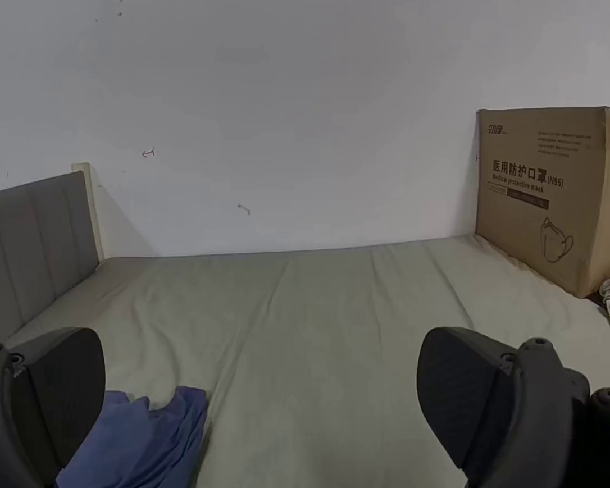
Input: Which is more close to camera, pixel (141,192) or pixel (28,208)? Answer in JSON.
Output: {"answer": "pixel (28,208)"}
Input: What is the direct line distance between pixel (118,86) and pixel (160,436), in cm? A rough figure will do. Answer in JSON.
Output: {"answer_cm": 108}
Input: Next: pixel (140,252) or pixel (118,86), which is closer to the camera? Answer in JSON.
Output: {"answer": "pixel (118,86)"}
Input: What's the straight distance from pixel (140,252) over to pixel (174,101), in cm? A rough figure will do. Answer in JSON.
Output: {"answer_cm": 59}
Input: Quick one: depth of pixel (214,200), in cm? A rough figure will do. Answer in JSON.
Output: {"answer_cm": 108}
